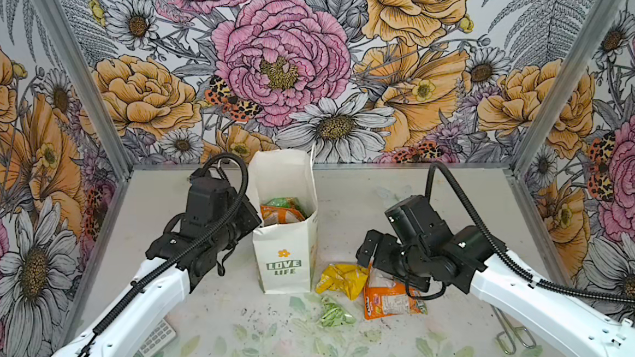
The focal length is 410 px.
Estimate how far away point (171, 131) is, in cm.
118.1
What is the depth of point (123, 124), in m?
1.162
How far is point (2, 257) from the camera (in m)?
0.776
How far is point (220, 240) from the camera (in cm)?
66.4
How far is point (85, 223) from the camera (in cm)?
107.4
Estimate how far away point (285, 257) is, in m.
0.865
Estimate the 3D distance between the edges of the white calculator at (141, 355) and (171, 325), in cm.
8.1
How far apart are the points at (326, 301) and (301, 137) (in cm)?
48.8
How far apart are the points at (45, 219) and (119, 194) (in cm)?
34.7
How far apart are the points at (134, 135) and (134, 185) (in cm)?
14.7
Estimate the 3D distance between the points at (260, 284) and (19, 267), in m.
0.485
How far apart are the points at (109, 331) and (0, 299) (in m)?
0.460
